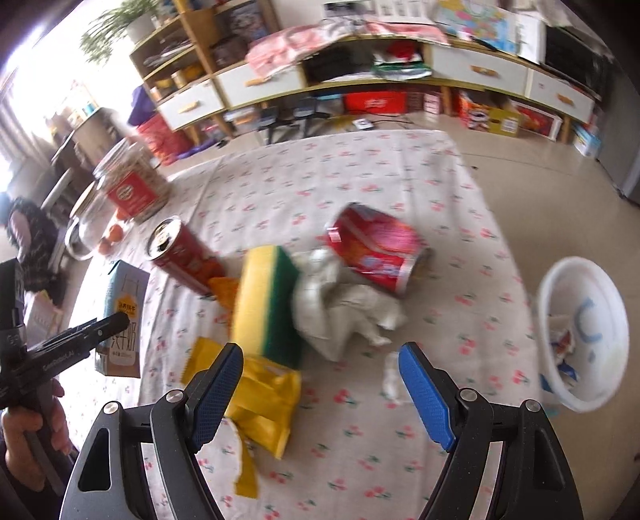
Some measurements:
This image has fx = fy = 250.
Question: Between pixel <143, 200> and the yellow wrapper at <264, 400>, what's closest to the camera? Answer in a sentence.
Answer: In the depth comparison of pixel <143, 200> and the yellow wrapper at <264, 400>, the closer one is the yellow wrapper at <264, 400>.

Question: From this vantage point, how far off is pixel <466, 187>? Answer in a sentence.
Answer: From where the picture was taken, pixel <466, 187> is about 25.3 centimetres away.

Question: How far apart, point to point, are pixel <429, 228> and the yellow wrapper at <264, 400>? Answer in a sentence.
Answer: Pixel <429, 228> and the yellow wrapper at <264, 400> sit about 21.9 centimetres from each other.

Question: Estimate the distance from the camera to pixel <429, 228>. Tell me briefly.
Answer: The picture puts pixel <429, 228> at a depth of 22.9 centimetres.

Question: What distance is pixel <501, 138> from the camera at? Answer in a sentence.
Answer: From the look of it, pixel <501, 138> is 72.8 centimetres from the camera.

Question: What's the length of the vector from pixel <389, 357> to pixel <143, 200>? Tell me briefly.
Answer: The distance separating pixel <389, 357> and pixel <143, 200> is roughly 44.4 centimetres.

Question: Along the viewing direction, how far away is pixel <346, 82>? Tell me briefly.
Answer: Along the camera's viewing axis, pixel <346, 82> is 78.0 centimetres out.

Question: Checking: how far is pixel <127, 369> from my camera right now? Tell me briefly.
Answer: Pixel <127, 369> sits 17.5 centimetres from the camera.

